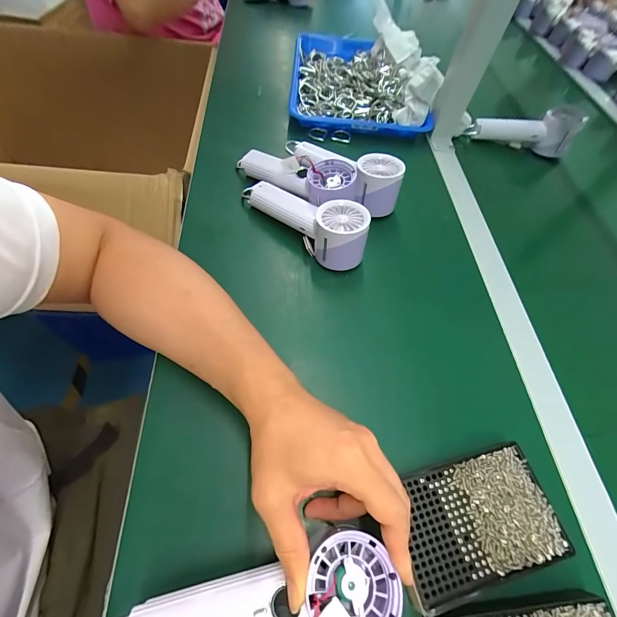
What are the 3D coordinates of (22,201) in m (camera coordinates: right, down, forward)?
(-0.227, -0.085, 0.250)

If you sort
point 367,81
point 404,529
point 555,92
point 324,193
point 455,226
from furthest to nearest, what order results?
point 555,92 → point 367,81 → point 455,226 → point 324,193 → point 404,529

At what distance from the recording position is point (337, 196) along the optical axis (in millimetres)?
383

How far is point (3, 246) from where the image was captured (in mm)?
231

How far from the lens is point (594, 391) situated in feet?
1.534

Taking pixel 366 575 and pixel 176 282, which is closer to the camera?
pixel 366 575

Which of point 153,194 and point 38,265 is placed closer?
point 38,265

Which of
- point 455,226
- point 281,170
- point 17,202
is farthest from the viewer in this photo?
point 455,226

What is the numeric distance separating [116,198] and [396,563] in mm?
561

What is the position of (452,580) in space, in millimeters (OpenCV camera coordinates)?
(112, 212, 246)

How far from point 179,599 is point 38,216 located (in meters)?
0.302

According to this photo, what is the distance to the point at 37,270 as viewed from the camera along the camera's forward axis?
25.0 centimetres

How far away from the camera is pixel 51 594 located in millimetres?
317

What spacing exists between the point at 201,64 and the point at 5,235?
601mm

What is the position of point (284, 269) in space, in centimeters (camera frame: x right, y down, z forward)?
(-3.0, -4.9, 39.6)

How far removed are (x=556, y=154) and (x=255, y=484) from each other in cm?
71.8

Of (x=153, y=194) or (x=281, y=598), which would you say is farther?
(x=153, y=194)

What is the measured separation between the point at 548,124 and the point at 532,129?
23 mm

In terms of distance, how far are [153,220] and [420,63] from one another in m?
0.558

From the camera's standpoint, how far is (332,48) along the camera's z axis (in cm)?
68.4

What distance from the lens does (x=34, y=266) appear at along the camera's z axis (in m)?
0.247

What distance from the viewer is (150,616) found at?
0.667ft

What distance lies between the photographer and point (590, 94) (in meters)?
0.743
